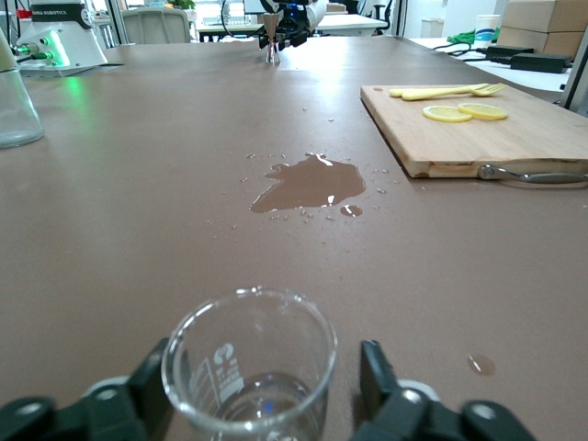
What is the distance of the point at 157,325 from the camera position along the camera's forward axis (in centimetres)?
18.5

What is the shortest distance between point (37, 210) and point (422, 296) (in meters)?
0.307

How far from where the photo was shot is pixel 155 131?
47.2cm

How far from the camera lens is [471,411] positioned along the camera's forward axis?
0.330ft

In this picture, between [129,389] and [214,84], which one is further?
[214,84]

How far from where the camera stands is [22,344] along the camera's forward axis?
6.96 inches

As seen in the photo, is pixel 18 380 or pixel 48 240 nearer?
pixel 18 380

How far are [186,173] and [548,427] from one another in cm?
32.3

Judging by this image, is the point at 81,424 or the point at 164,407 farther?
the point at 164,407

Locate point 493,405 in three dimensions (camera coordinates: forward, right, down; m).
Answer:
(0.101, 0.057, 0.053)

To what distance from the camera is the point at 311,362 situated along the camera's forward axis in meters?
0.158

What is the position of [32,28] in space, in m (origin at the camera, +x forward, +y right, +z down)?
(0.854, -0.638, -0.470)

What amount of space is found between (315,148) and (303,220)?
0.511 ft

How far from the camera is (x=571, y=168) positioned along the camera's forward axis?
1.038 ft

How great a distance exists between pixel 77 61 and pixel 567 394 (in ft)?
3.665

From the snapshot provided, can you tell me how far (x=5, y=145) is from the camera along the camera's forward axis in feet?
1.412

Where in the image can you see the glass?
[248,363]

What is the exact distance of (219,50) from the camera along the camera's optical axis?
123.7 centimetres
